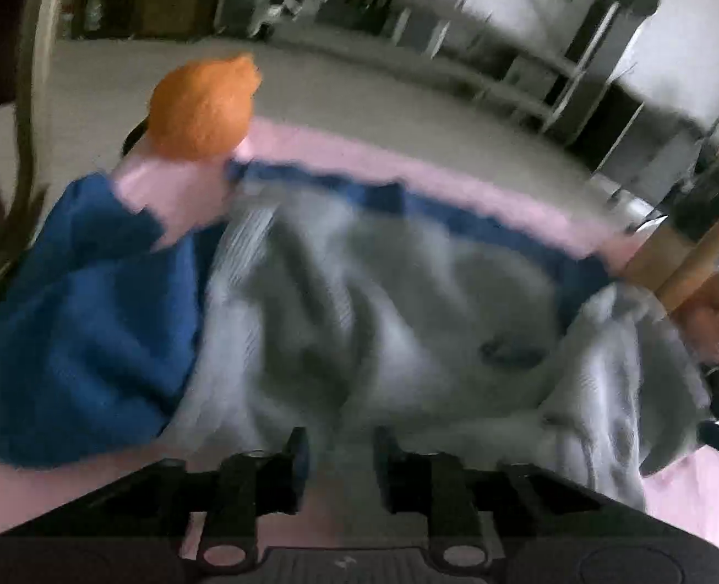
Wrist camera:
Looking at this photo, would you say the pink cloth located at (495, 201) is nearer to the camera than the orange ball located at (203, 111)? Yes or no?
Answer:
No
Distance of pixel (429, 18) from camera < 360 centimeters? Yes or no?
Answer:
Yes
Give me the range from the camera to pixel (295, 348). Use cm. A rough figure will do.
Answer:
23 centimeters
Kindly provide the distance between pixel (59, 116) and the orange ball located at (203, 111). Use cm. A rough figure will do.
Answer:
122 centimeters
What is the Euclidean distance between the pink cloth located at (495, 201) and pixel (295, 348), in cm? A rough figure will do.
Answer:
34 centimeters
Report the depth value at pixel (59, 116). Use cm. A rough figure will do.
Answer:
101 centimeters
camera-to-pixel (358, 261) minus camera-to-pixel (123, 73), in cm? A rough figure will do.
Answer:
-99 centimeters
